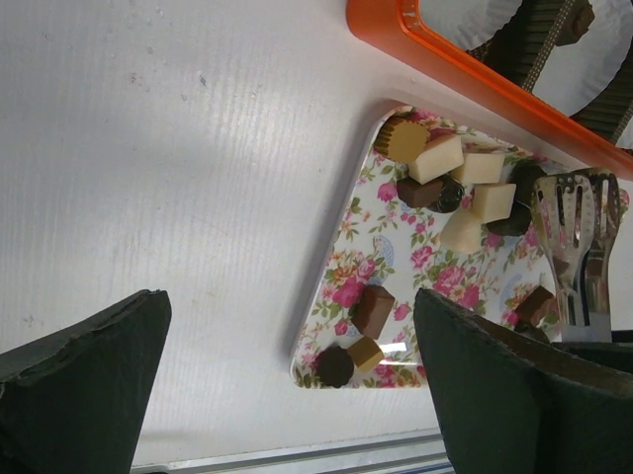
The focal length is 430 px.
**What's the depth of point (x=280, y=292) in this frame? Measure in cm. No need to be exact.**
About 30cm.

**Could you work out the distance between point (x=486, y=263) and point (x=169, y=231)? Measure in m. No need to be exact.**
About 0.26m.

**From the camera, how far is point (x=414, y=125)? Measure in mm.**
About 267mm.

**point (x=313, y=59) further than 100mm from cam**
Yep.

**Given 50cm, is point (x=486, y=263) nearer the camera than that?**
Yep.

